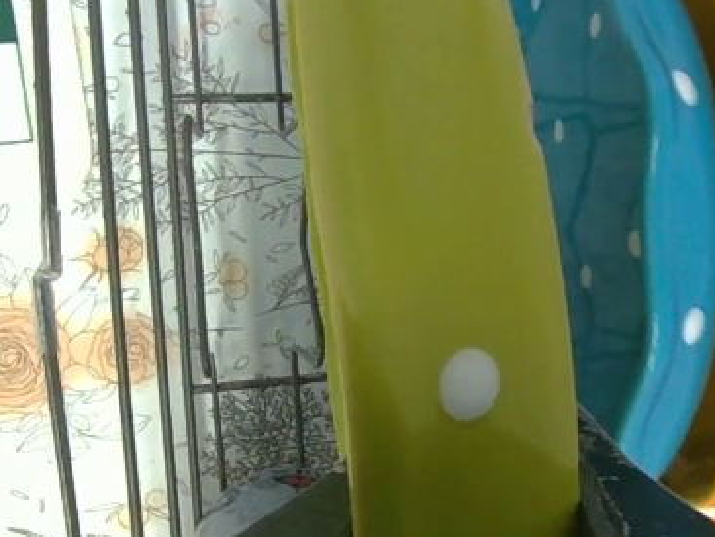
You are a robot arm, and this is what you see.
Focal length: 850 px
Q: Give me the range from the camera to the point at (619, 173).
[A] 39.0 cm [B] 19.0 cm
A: B
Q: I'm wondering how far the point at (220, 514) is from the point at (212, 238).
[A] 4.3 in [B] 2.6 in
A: A
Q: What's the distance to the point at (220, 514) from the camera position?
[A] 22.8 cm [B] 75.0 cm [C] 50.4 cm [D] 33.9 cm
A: D
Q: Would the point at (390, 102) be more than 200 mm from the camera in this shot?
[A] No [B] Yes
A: A
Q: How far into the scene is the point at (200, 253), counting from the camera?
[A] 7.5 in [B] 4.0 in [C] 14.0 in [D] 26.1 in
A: C
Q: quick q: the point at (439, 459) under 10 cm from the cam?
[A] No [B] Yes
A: B
